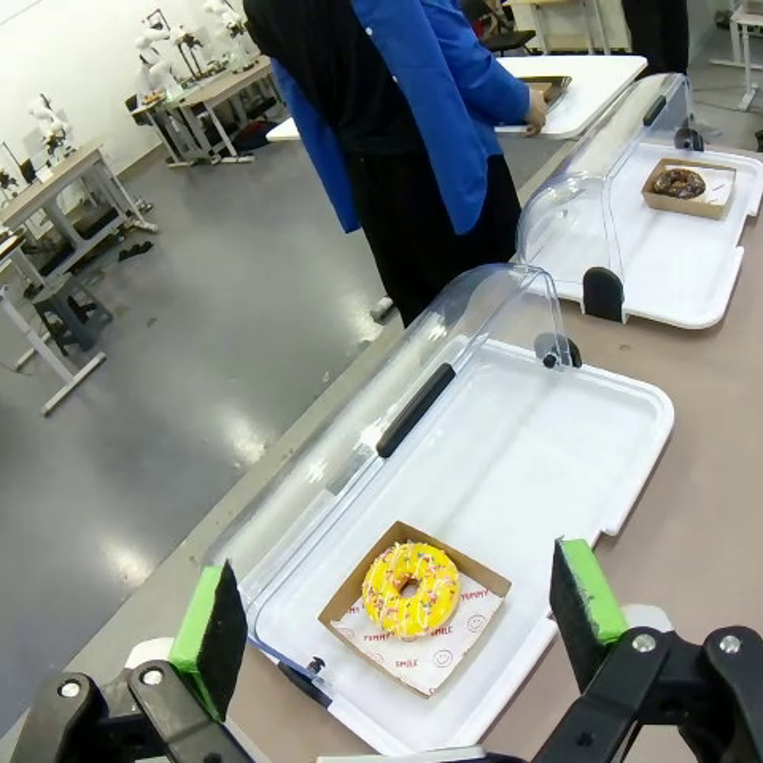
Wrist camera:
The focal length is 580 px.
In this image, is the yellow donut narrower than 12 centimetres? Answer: yes
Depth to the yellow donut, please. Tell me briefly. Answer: Approximately 49.8 centimetres.
